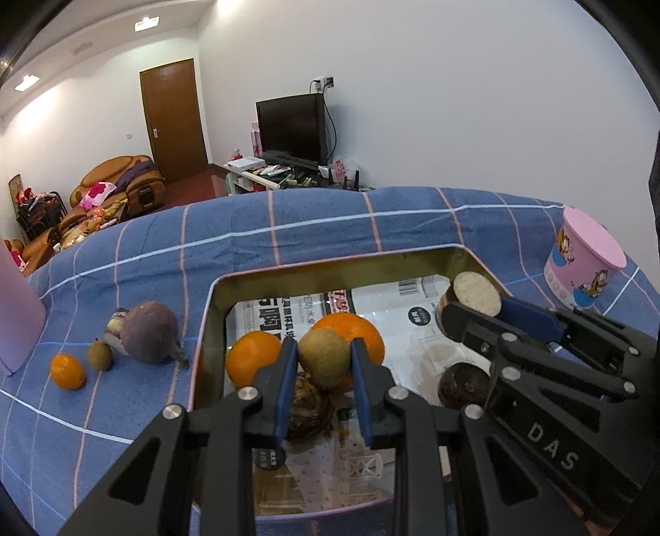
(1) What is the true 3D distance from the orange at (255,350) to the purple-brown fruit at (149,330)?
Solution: 3.2 in
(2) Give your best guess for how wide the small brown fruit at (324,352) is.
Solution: 0.9 in
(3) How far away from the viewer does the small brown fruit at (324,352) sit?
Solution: 4.3 in
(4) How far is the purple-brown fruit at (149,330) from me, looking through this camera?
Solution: 5.6 in
